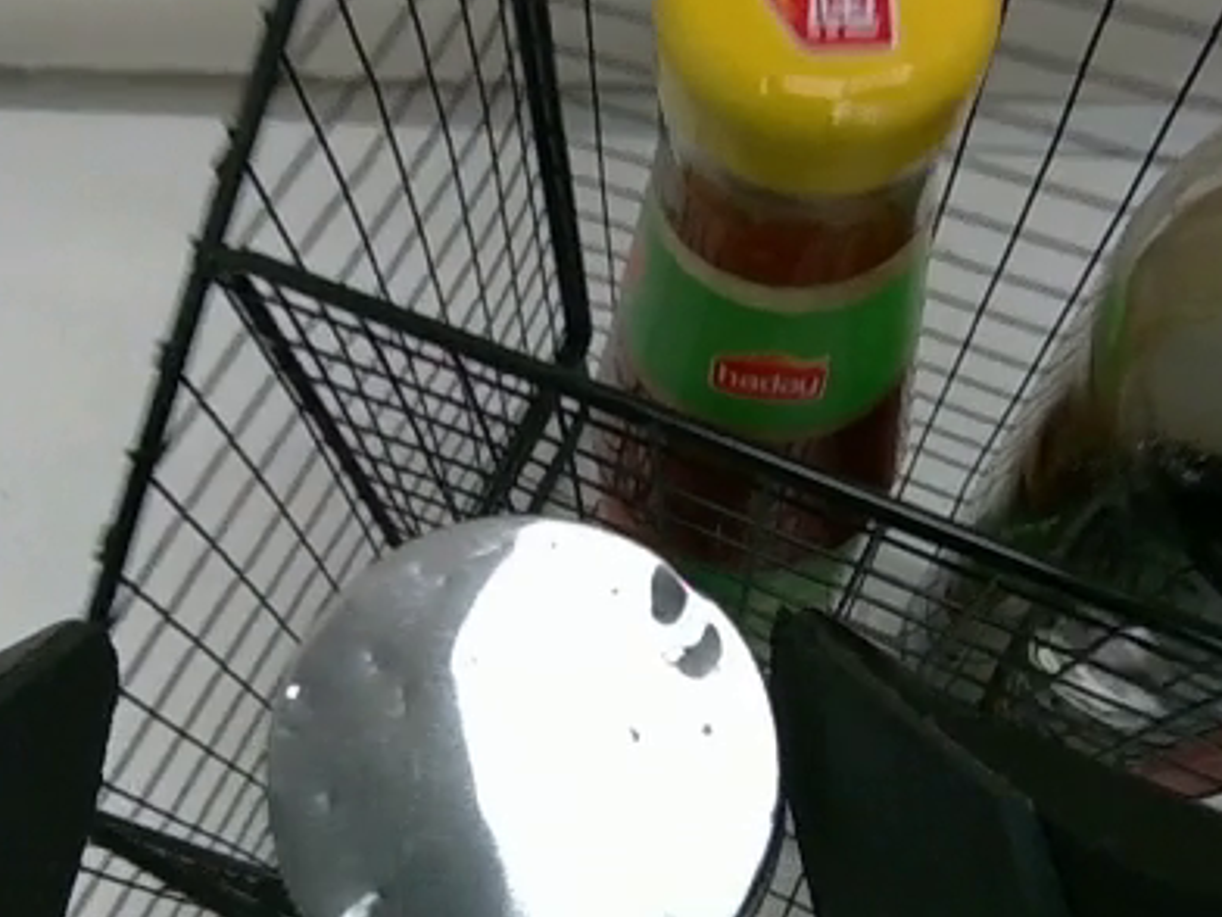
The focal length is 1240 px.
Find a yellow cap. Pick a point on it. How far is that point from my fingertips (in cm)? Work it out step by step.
Where the fingertips would meet: pixel (439, 643), depth ≈ 14.9 cm
Yellow cap: pixel (827, 4), depth ≈ 11.7 cm
Ahead = object depth − fingertip depth = 11.7 − 14.9 = -3.2 cm
Right of the fingertips ≈ 3.8 cm
Down from the fingertips ≈ -6.5 cm
Total distance = √(ahead² + right² + down²) = √((-3.2)² + 3.8² + (-6.5)²) = 8.2 cm
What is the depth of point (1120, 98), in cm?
38.0
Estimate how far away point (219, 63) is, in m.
0.436
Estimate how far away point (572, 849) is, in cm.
13.0
